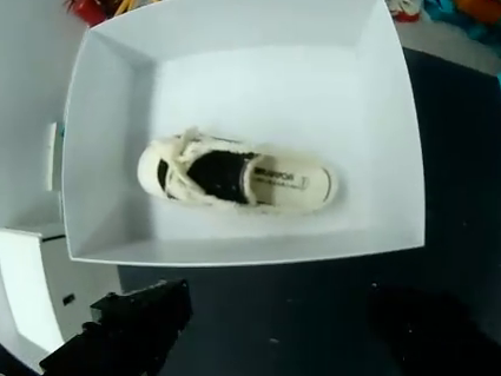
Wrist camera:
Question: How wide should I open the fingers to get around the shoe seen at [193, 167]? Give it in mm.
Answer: Roughly 71 mm.

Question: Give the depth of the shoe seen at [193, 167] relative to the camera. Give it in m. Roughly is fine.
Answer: It's about 0.28 m away.

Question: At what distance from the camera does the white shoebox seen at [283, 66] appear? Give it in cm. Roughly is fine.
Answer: 34 cm or so.

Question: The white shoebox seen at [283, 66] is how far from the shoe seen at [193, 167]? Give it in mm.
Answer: They're about 205 mm apart.

